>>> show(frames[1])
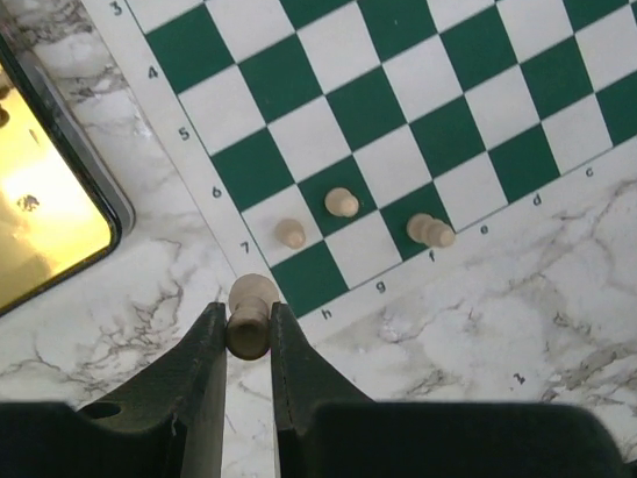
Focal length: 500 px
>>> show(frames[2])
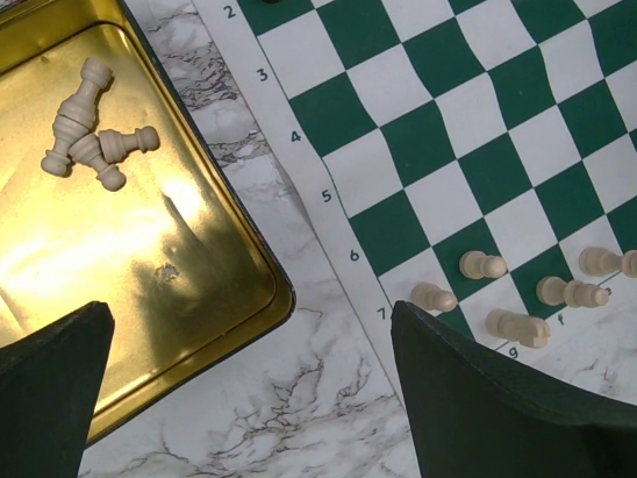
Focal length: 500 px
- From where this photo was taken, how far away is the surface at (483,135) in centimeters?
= 30.2
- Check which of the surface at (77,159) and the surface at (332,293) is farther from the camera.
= surface at (332,293)
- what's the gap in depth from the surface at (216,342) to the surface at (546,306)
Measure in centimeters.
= 5.7
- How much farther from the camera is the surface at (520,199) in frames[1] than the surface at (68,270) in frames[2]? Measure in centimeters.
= 7.9
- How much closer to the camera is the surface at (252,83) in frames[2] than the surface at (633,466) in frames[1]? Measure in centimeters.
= 11.0
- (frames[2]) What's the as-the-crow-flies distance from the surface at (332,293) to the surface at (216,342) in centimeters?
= 6.9
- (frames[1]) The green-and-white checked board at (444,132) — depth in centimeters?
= 30.5
